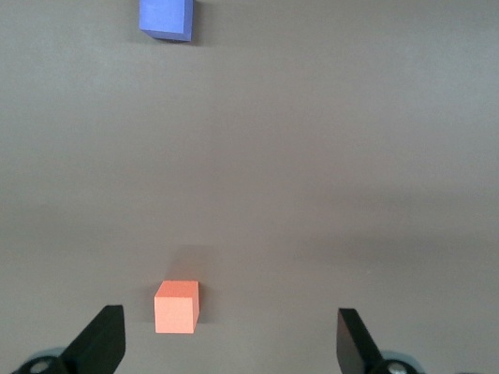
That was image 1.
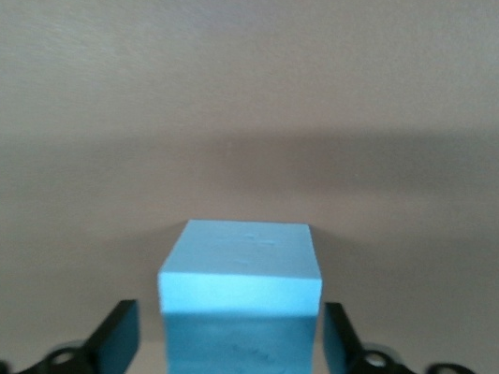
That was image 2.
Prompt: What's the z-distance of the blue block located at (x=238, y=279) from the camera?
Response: About 135mm.

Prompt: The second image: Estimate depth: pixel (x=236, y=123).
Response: About 177mm.

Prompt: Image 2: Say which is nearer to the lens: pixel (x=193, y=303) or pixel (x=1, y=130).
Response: Pixel (x=193, y=303).

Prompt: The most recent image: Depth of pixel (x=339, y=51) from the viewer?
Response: About 167mm.

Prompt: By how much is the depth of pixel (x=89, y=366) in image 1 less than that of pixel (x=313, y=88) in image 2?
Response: 49mm.

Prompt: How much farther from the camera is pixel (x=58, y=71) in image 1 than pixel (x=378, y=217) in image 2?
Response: 367mm.

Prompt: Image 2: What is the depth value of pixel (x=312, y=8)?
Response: About 163mm.

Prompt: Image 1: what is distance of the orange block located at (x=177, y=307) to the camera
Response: About 571mm.

